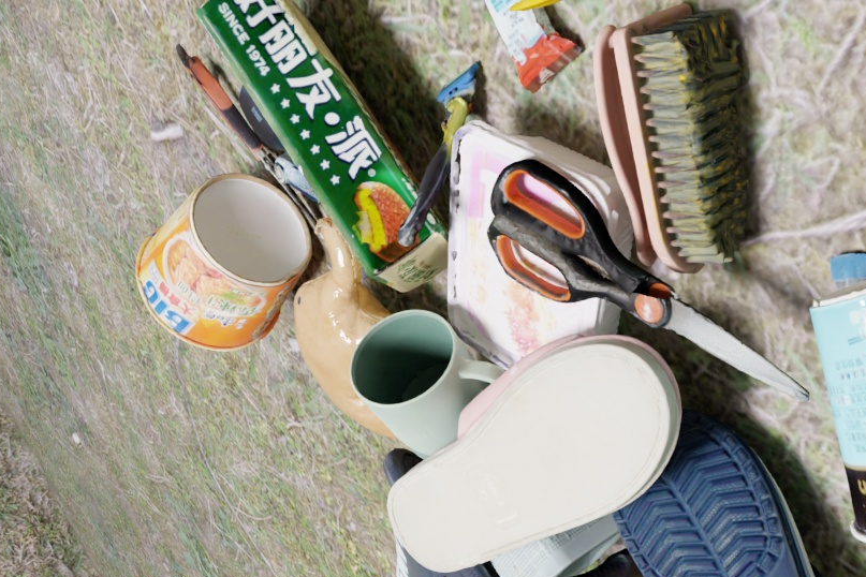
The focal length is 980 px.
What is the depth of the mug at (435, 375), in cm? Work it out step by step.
Edge pixels: (355, 348), (456, 437)
Physical size across the line of sight ≈ 10.0 cm
Size in the image = sqrt((456 - 355)^2 + (437 - 348)^2) = 135 px
Distance = focal length * physical size / size in the image = 980 * 10.0 / 135 = 72.6 cm
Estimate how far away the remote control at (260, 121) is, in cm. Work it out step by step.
Edge pixels: (240, 88), (282, 152)
Physical size across the line of sight ≈ 6.5 cm
Size in the image = sqrt((282 - 240)^2 + (152 - 88)^2) = 77 px
Distance = focal length * physical size / size in the image = 980 * 6.5 / 77 = 82.7 cm
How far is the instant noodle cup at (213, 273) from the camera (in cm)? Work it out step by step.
Edge pixels: (290, 198), (163, 328)
Physical size across the line of sight ≈ 17.4 cm
Size in the image = sqrt((290 - 163)^2 + (328 - 198)^2) = 182 px
Distance = focal length * physical size / size in the image = 980 * 17.4 / 182 = 93.7 cm
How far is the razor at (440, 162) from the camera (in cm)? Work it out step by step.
Edge pixels: (465, 70), (407, 246)
Physical size across the line of sight ≈ 12.6 cm
Size in the image = sqrt((465 - 407)^2 + (246 - 70)^2) = 185 px
Distance = focal length * physical size / size in the image = 980 * 12.6 / 185 = 66.7 cm
